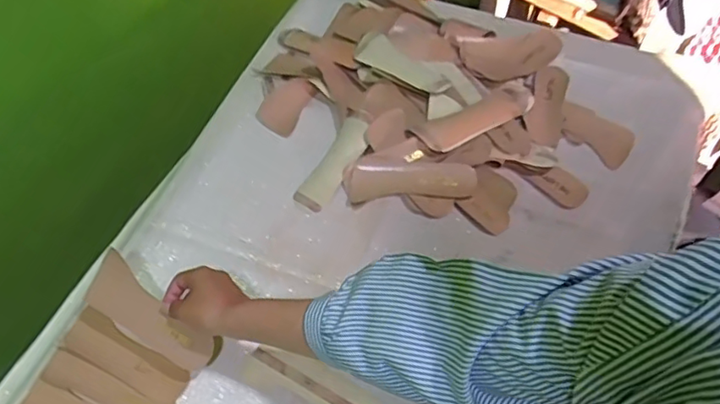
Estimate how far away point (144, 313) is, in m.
0.591
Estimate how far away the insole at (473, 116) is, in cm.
74.3
